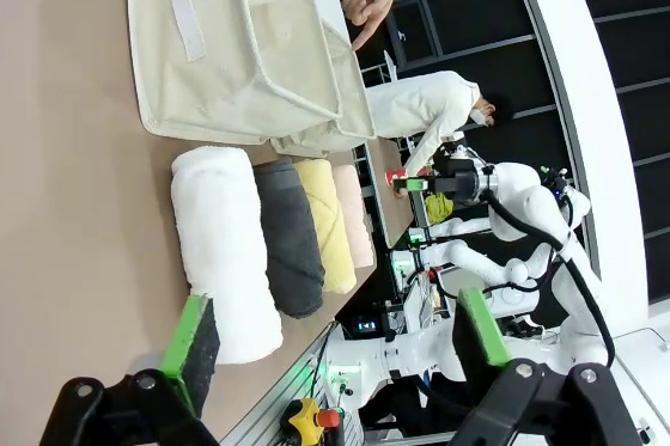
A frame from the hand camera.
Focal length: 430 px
[INFO] nearer of the grey towel at (294, 268) and the yellow towel at (315, 172): the grey towel
[INFO] estimated width of the white towel at (217, 206): 81 mm
[INFO] point-to-point distance the white towel at (217, 206)–the grey towel at (294, 268): 184 mm
[INFO] the white towel at (217, 206) z-depth: 387 mm
[INFO] the white towel at (217, 206) length estimate: 205 mm
